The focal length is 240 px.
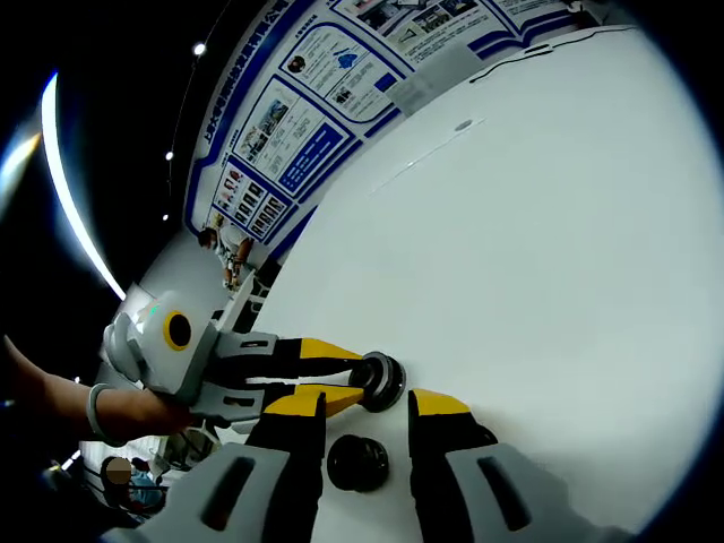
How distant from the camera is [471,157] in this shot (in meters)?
0.264

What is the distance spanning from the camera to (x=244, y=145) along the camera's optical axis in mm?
2159

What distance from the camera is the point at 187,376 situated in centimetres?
12.0

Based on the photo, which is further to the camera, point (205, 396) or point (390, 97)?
point (390, 97)

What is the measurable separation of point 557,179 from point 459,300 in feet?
0.441

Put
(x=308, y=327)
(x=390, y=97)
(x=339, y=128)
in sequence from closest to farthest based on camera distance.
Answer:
(x=308, y=327), (x=390, y=97), (x=339, y=128)

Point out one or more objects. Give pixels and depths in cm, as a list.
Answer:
- clamped wheel (381, 381): 14.6 cm

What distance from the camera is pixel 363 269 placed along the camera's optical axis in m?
0.303

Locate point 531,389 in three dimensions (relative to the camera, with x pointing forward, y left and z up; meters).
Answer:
(0.089, -0.081, -0.054)

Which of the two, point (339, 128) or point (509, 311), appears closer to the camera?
point (509, 311)

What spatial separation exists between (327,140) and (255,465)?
8.070 ft

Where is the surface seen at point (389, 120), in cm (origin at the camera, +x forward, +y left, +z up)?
(178.0, -20.6, 140.6)

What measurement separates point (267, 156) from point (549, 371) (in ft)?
9.341

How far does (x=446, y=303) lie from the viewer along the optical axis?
0.555 feet

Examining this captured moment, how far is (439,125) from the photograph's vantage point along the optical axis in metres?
0.454

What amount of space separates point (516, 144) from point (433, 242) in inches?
6.37

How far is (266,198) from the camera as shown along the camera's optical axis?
274.4 cm

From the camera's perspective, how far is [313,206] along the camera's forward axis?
8.945 ft
